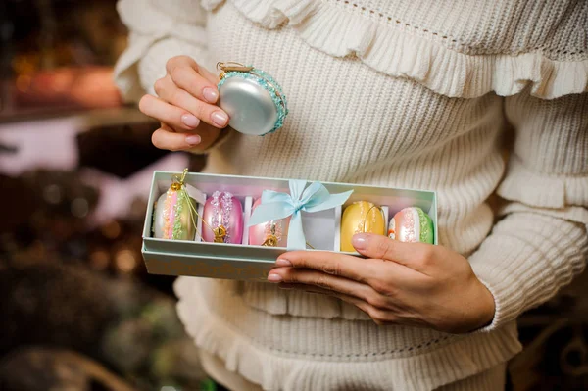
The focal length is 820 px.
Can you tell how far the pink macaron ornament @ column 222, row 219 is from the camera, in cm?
64.9cm
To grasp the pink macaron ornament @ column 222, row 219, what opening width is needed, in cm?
3.1cm
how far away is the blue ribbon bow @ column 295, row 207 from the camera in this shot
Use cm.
63.7cm
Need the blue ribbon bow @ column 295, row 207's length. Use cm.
8.4cm
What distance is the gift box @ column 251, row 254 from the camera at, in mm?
618mm
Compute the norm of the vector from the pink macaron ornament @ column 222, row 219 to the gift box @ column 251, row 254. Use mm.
47mm
